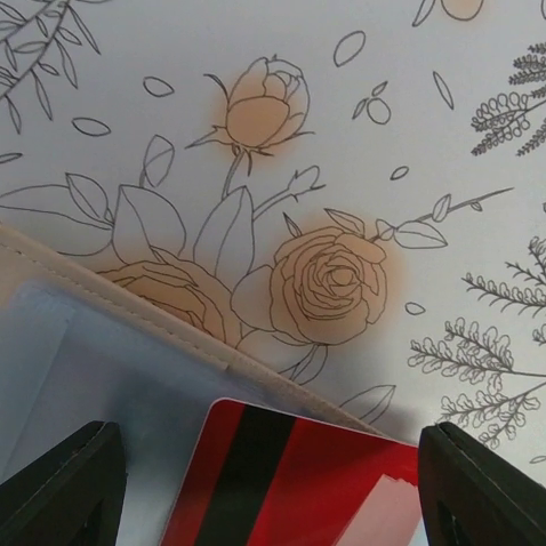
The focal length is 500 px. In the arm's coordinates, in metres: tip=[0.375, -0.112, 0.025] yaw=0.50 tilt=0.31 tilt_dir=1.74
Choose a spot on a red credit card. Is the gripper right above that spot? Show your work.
Red credit card: at (288, 471)
Spot straight below the gripper: (268, 420)
Error right in the picture: about 0.004 m
Error up in the picture: about -0.011 m
Picture right, in the arm's axes = (cos(yaw), sin(yaw)) = (cos(0.50), sin(0.50)) = (0.878, 0.479)
Picture up, in the arm's axes = (-sin(yaw), cos(yaw)) = (-0.479, 0.878)
Move = error right * picture right + error up * picture up = 0.004 * (0.878, 0.479) + (-0.011) * (-0.479, 0.878) = (0.009, -0.008) m
Target = tip + move = (0.375, -0.112) + (0.009, -0.008) = (0.384, -0.120) m
Distance to move = sqrt(0.009^2 + (-0.008)^2) = 0.012 m
Lined up (within 0.02 m)? 0.012 < 0.02, so yes
